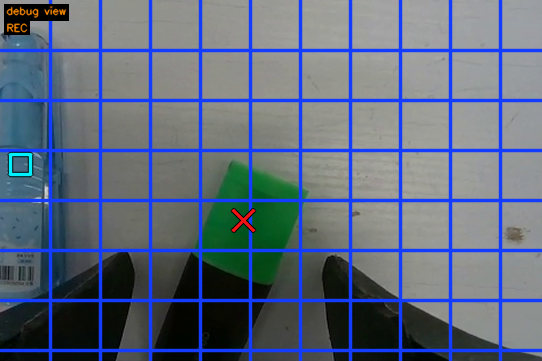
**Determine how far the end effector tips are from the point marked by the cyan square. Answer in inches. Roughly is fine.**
3 inches.

